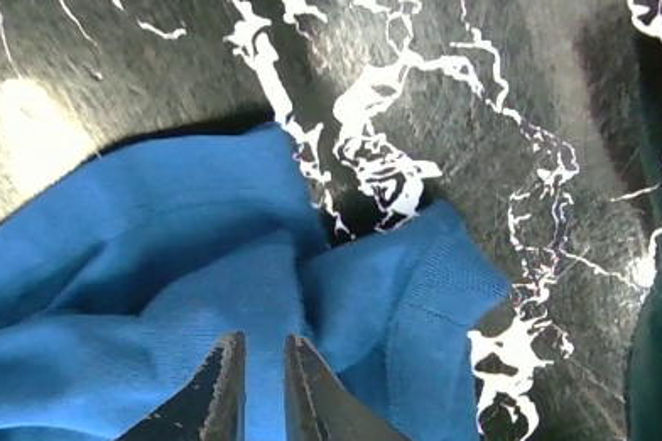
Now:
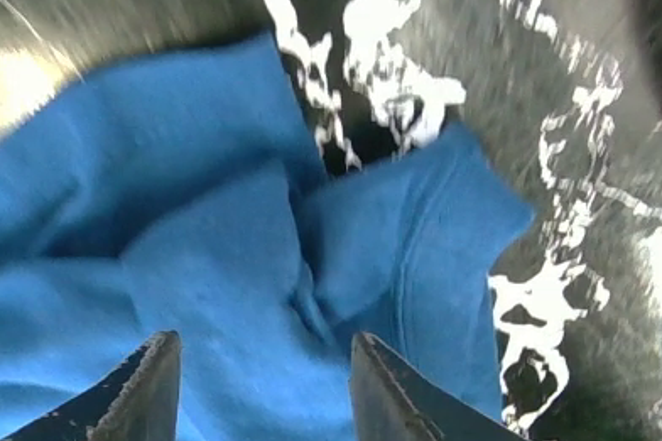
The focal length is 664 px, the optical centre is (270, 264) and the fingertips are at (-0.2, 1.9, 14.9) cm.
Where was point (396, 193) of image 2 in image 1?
[388, 262]
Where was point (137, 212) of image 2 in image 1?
[156, 273]
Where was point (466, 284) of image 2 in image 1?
[449, 341]
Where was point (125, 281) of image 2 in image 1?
[145, 336]
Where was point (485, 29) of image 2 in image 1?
[458, 116]
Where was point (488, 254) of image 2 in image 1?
[469, 314]
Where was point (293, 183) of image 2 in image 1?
[296, 251]
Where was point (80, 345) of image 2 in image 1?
[103, 393]
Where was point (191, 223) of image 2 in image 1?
[206, 285]
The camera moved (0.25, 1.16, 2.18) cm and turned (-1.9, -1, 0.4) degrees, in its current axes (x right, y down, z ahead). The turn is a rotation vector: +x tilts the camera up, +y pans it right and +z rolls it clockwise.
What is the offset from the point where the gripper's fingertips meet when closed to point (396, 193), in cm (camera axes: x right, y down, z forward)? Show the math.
Match in image 1: (388, 262)
Lens distortion: small
With the camera's turn undone = (388, 262) rotated by (1.9, 1, -0.4) degrees = (400, 239)
Shift in y = 239 - 193 = 46 px
Pixels from centre = 239 - 264 = -25 px
Depth = (focal length × move down - pixels from centre × move ahead) / shift = (664 × 1.16 - (-25) × 2.18) / 46 = (770.24 - (-54.5)) / 46 = 824.74 / 46 = 17.9 cm
Right of the camera = (x - centre x) × depth / focal length = (396 - 270) × 17.9 / 664 = 3.4 cm
Down from the camera = (y - centre y) × depth / focal length = (193 - 264) × 17.9 / 664 = -1.9 cm
Offset = (right, down, depth) - fingertips = (3.4, -1.9, 17.9) - (-0.2, 1.9, 14.9) = (3.6, -3.8, 3.0) cm
Between the fingers? no
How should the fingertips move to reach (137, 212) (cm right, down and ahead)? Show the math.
Match in image 1: (156, 273)
Lens distortion: small
With the camera's turn undone = (156, 273) rotated by (1.9, 1, -0.4) degrees = (168, 252)
Shift in y = 252 - 212 = 40 px
Pixels from centre = 252 - 264 = -12 px
Depth = (focal length × move down - pixels from centre × move ahead) / shift = (664 × 1.16 - (-12) × 2.18) / 40 = (770.24 - (-26.16)) / 40 = 796.4 / 40 = 19.9 cm
Right of the camera = (x - centre x) × depth / focal length = (137 - 270) × 19.9 / 664 = -4.0 cm
Down from the camera = (y - centre y) × depth / focal length = (212 - 264) × 19.9 / 664 = -1.6 cm
Offset = (right, down, depth) - fingertips = (-4.0, -1.6, 19.9) - (-0.2, 1.9, 14.9) = (-3.8, -3.5, 5.0) cm
Between the fingers? no
